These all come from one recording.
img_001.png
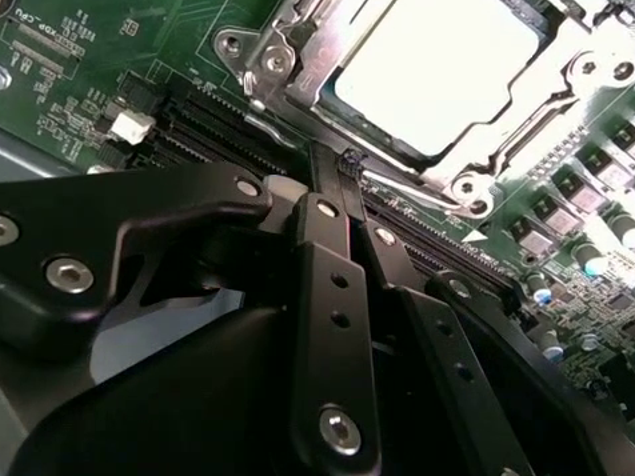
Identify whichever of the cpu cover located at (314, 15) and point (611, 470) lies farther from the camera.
The cpu cover located at (314, 15)
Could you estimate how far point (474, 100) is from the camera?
Roughly 14.6 cm
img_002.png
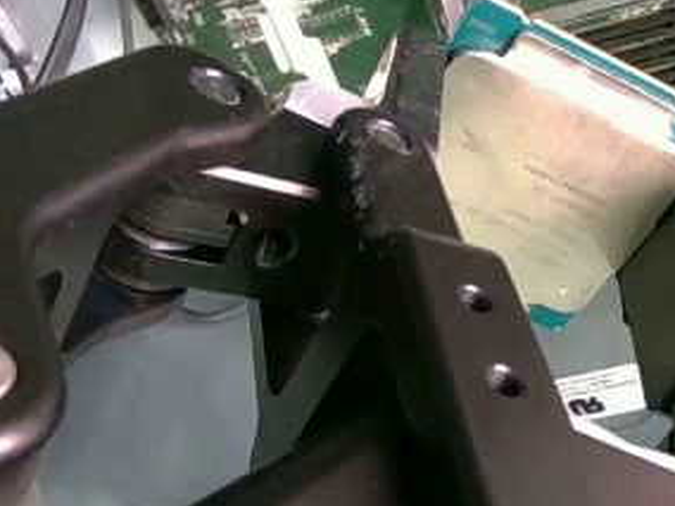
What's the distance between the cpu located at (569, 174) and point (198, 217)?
Roughly 6.1 cm
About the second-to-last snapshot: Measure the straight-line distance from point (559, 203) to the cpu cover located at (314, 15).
Roughly 10.0 cm
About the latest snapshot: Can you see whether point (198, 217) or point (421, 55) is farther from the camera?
Point (421, 55)
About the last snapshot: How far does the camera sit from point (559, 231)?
Roughly 14.8 cm
